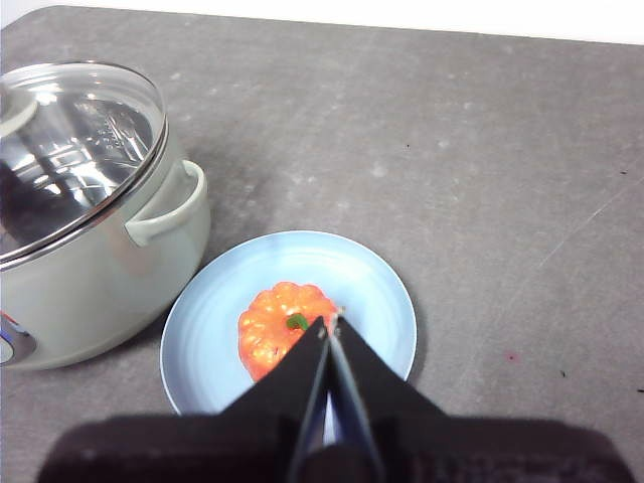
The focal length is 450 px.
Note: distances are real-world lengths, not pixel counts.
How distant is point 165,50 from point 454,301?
24.36 inches

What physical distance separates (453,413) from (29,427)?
0.321 meters

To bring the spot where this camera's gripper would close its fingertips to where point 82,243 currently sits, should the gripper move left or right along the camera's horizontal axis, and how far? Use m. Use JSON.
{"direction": "left", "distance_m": 0.160}

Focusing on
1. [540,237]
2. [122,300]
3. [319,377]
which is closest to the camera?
[319,377]

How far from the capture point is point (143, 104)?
390 mm

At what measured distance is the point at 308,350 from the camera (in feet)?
0.342

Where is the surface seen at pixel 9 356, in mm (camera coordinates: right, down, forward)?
(-224, 82, 318)

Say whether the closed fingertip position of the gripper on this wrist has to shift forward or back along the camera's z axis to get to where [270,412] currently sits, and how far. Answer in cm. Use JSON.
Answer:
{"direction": "back", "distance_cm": 5.5}

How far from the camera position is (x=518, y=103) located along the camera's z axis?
570 millimetres

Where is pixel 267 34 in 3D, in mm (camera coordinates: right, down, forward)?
(-103, -337, 747)

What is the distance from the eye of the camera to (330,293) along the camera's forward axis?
404 millimetres

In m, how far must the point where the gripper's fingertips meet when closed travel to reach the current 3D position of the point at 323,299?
0.207

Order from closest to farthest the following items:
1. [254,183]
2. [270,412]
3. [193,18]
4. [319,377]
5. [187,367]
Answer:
[270,412] < [319,377] < [187,367] < [254,183] < [193,18]

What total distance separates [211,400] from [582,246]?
35.0 centimetres

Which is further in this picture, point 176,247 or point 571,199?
point 571,199

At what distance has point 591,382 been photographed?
0.338 meters

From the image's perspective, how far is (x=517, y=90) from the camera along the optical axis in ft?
1.932

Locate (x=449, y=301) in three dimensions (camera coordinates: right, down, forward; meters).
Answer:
(0.103, 0.053, 0.393)

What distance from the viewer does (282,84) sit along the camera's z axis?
64.2cm

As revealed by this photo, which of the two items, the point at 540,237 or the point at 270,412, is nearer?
the point at 270,412

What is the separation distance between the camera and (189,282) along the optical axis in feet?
1.299

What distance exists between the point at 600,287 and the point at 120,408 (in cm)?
40.5

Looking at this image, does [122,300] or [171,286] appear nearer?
[122,300]

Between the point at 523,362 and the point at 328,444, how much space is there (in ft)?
1.037

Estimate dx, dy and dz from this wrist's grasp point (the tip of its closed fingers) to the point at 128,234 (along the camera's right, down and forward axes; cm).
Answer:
(-14.0, -2.9, 18.3)

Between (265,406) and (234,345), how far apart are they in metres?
0.309

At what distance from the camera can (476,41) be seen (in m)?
0.680
